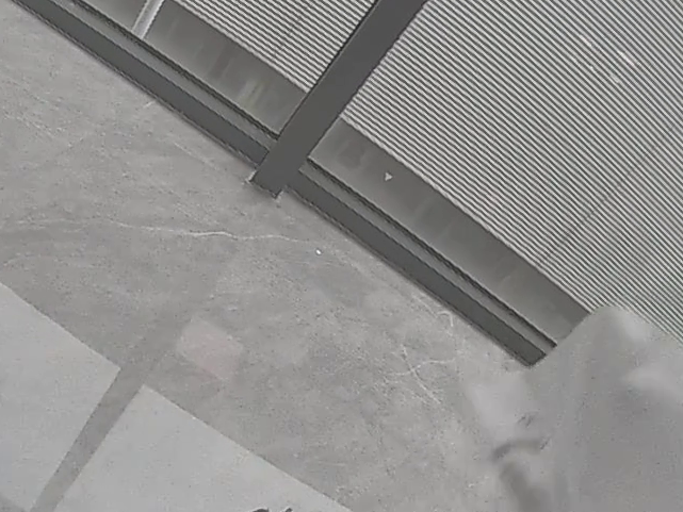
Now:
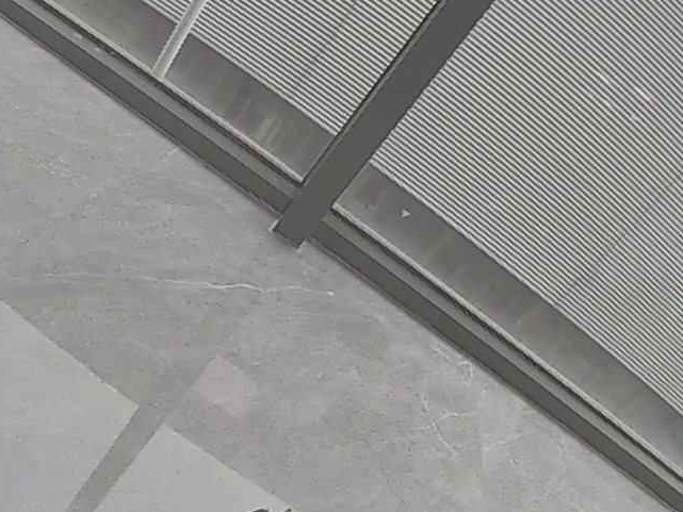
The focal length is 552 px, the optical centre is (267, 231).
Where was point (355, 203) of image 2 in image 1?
[334, 160]
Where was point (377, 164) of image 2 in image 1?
[350, 118]
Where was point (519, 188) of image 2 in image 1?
[497, 143]
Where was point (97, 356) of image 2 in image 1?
[72, 302]
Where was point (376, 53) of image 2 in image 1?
[353, 7]
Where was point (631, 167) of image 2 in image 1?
[608, 122]
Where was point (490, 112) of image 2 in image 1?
[467, 66]
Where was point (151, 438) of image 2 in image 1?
[127, 382]
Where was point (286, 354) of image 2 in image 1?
[263, 304]
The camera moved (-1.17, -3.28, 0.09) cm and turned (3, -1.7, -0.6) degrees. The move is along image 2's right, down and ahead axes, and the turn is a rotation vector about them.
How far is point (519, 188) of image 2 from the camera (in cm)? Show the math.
Same point in image 1: (497, 143)
Lens distortion: too large to triangulate
Depth by eye: about 109.8 cm
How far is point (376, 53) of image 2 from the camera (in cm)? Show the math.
Same point in image 1: (353, 7)
Lens distortion: too large to triangulate
Depth by eye: about 106.2 cm
